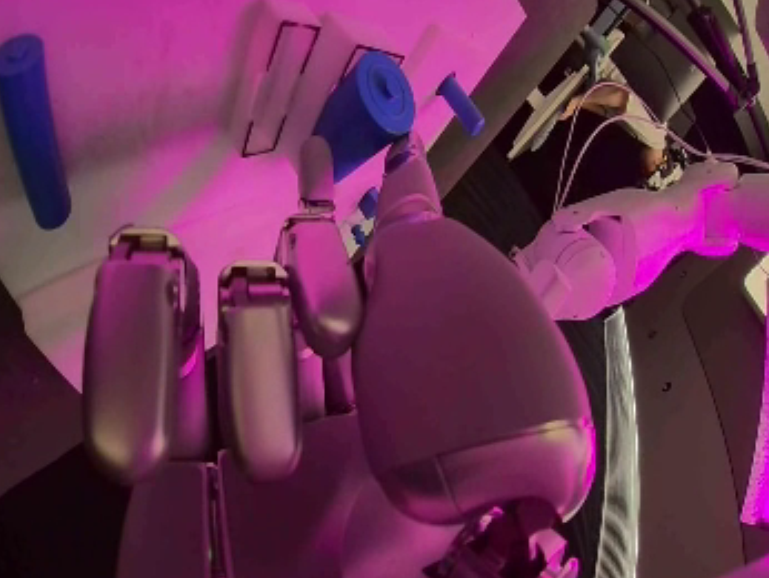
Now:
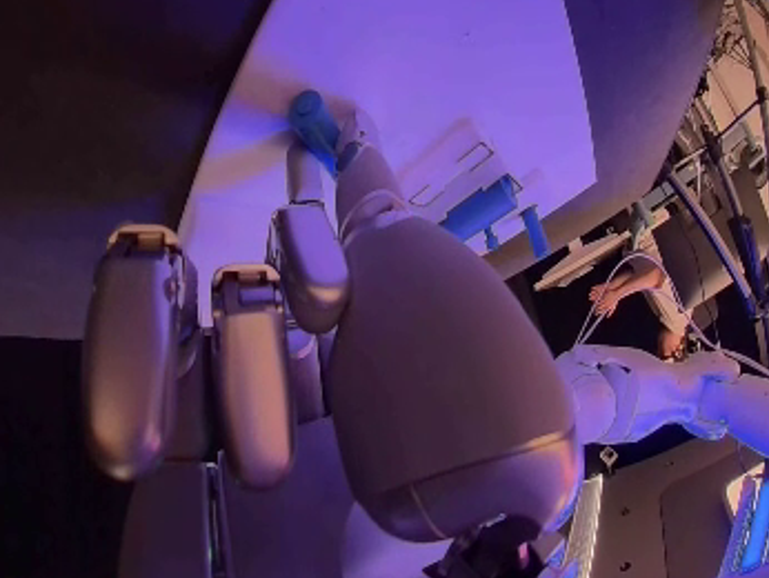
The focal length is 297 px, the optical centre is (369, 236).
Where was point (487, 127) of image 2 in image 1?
[305, 2]
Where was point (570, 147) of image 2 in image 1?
out of view
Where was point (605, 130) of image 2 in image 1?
out of view
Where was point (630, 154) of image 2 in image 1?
out of view
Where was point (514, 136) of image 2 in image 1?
out of view
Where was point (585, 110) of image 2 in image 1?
out of view
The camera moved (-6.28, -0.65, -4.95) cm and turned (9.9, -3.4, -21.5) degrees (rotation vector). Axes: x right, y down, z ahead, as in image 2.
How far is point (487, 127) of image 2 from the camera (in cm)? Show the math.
In image 1: (305, 2)
Lens distortion: too large to triangulate
Estimated depth ≈ 16.1 cm
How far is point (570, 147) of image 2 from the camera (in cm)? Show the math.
In image 1: out of view, so can't triangulate
Estimated depth ≈ 21.6 cm
